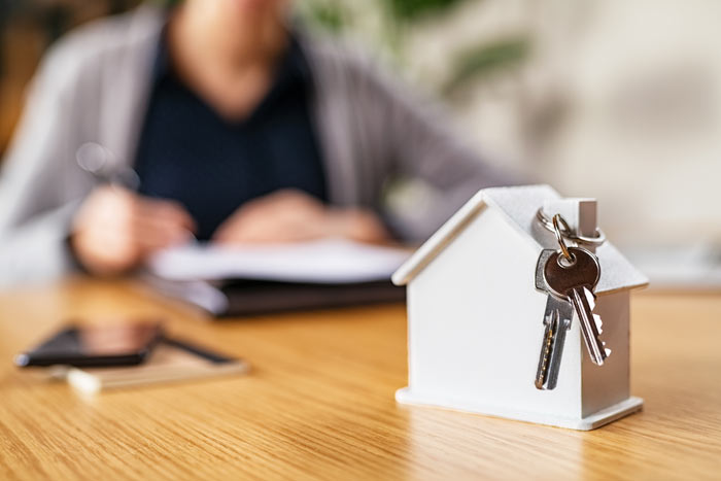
Query: how big is the key set lengthwise
Report lengths in cm. Use a full sentence.
Result: The true length of the key set, not its pixel size, is 8.3 centimeters.
Query: Estimate the distance from the camera to the document. Report lengths in cm. Use a full sentence.
Result: The distance between the camera and the document comes out to 106.4 centimeters.
